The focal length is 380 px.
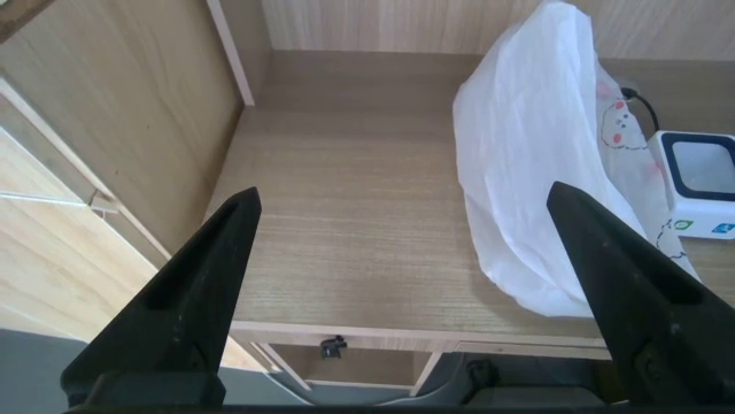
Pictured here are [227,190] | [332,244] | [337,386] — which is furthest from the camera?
[337,386]

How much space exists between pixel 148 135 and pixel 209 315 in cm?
35.9

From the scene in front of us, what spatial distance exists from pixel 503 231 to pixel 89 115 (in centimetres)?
37.9

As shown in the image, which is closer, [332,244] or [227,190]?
[332,244]

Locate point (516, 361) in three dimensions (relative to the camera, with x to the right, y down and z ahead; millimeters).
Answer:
(405, 391, 1009)

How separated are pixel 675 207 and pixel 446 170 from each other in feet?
0.81

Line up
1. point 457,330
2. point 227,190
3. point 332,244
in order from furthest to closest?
1. point 227,190
2. point 332,244
3. point 457,330

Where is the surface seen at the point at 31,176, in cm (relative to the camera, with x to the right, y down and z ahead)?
(-26.5, -3.1, 30.2)

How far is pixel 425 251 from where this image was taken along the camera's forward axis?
0.42m

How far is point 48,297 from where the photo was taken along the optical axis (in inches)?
24.14

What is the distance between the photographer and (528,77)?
348mm

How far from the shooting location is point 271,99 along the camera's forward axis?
1.841 ft

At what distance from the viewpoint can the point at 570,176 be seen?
31.0 centimetres

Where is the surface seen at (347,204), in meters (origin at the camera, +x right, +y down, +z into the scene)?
(-0.021, -0.013, 0.456)

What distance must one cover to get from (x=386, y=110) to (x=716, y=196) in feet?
1.29

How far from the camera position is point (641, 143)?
427 mm

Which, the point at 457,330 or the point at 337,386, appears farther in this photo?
the point at 337,386

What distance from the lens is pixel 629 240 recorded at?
0.09 meters

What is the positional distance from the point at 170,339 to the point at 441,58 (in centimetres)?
63.4

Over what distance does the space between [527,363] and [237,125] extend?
931mm

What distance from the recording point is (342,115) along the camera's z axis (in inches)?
21.36

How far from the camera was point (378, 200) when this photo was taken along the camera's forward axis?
0.46 meters

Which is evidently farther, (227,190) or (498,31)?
(498,31)
